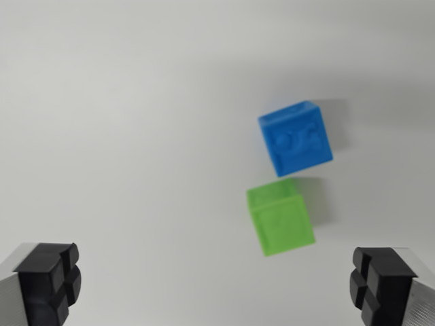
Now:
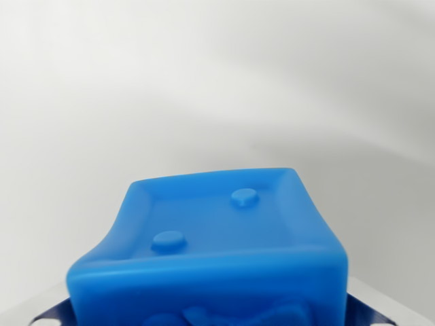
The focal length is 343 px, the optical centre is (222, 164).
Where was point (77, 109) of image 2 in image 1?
[203, 136]
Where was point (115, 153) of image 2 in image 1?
[227, 154]
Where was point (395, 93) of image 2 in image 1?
[375, 78]
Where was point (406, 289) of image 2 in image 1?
[419, 190]
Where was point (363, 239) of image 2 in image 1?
[382, 166]
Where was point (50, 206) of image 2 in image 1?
[199, 193]
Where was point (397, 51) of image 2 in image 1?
[369, 56]
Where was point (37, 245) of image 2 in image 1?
[196, 218]
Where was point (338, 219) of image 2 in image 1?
[363, 158]
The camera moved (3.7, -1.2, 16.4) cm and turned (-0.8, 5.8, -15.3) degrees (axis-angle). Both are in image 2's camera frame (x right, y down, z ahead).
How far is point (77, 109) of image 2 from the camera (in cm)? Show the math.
In image 1: (203, 136)
Lens distortion: small
With the camera's turn undone = (203, 136) rotated by (0.8, -5.8, 15.3) degrees = (177, 122)
Parallax in x = 177 - 77 = 100 px
Pixels from centre = 177 - 222 = -45 px
Depth = (focal length * move right - pixels from centre * move ahead) / parallax = (343 * 3.7 - (-45) * 16.4) / 100 = (1269.1 - (-738)) / 100 = 2007.1 / 100 = 20.1 cm
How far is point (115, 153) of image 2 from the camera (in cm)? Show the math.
In image 1: (227, 154)
Lens distortion: small
With the camera's turn undone = (227, 154) rotated by (0.8, -5.8, 15.3) degrees = (196, 146)
Parallax in x = 196 - 115 = 81 px
Pixels from centre = 196 - 222 = -26 px
Depth = (focal length * move right - pixels from centre * move ahead) / parallax = (343 * 3.7 - (-26) * 16.4) / 81 = (1269.1 - (-426.4)) / 81 = 1695.5 / 81 = 20.9 cm
